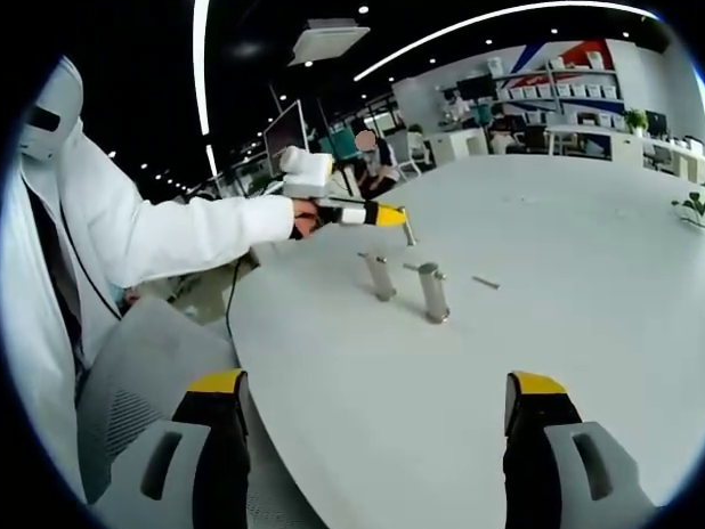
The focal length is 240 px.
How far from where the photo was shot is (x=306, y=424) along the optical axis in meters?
0.187

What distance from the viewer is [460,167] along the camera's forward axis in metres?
0.845

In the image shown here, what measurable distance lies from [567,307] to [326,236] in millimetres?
549

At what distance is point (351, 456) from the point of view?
0.147 meters

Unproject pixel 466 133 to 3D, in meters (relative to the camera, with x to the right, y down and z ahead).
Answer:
(1.644, -1.945, 2.932)

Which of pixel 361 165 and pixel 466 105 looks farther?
pixel 466 105

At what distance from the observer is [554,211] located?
0.332m

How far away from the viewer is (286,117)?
0.759 metres

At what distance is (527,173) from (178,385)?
903 mm

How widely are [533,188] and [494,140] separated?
367.1 cm

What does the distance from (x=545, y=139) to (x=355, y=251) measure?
4368mm

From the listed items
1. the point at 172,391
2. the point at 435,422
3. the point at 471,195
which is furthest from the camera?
the point at 471,195

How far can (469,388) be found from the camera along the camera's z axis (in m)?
0.164

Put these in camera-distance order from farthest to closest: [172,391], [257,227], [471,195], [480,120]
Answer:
[480,120] > [471,195] > [257,227] > [172,391]

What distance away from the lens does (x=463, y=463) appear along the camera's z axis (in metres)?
0.111

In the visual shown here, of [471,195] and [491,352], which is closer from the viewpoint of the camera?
[491,352]

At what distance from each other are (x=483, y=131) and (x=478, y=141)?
21.4 centimetres

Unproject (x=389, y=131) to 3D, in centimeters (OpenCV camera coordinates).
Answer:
(84.4, -316.1, 511.6)

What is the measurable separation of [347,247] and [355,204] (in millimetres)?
183

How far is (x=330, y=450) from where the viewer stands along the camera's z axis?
0.157 m

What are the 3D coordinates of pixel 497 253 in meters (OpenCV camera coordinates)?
(0.207, -0.016, 0.303)

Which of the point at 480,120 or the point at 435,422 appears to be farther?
the point at 480,120

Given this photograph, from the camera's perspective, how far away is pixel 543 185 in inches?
17.67
